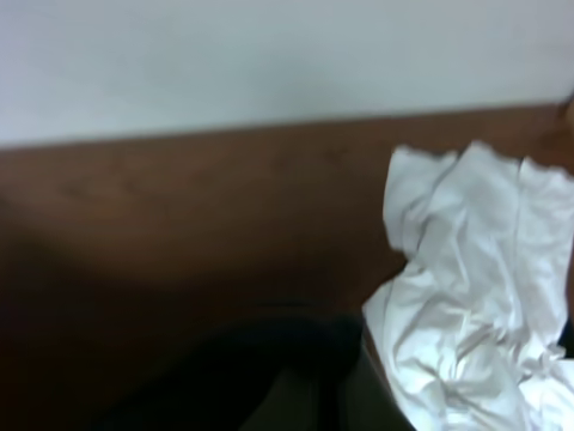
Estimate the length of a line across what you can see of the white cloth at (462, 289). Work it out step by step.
Real span ≈ 28.0 cm
Endpoints: (373, 296), (564, 283)
Span in pixels = √((564 − 373)² + (296 − 283)²) = 191 px
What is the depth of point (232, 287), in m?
0.55
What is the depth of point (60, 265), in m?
0.55
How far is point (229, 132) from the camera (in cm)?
67.9
